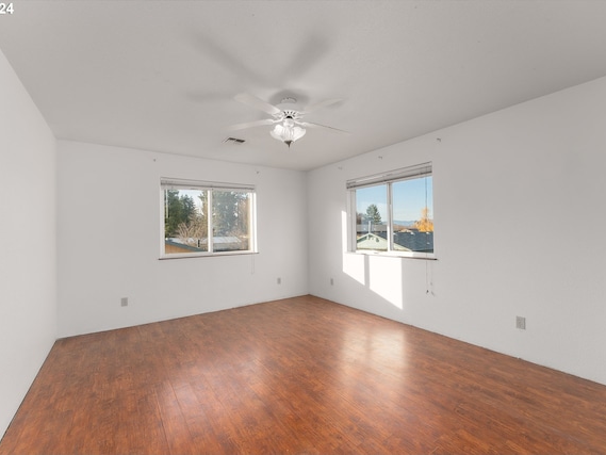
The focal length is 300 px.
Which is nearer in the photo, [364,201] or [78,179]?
[78,179]

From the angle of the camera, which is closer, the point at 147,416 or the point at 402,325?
the point at 147,416

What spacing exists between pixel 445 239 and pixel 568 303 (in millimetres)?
1268

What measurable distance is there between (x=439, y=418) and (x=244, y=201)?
4.22 meters

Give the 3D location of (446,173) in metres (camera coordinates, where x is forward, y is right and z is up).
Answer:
(3.54, 1.74, 0.66)

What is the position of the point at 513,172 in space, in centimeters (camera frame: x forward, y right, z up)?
(294, 212, 56)

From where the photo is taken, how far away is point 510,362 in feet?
9.18

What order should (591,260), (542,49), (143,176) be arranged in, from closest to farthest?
(542,49) → (591,260) → (143,176)

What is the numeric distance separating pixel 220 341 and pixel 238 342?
21 centimetres

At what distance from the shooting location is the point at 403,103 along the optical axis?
2836 mm

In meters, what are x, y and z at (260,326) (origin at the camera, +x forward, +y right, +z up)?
(4.01, -0.58, -1.34)

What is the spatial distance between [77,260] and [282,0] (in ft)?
12.9

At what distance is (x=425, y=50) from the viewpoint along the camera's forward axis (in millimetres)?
1998

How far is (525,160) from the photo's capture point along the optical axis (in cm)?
285

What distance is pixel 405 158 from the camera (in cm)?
402

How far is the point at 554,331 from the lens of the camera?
2.66 meters

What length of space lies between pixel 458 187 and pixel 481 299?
1.29 meters

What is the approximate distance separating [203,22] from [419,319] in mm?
3818

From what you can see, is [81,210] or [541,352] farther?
[81,210]

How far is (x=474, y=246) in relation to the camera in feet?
10.8

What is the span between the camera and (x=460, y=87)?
8.31 feet

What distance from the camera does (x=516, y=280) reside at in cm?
293

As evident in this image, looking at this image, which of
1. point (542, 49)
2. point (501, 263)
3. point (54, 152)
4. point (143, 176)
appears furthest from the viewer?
point (143, 176)
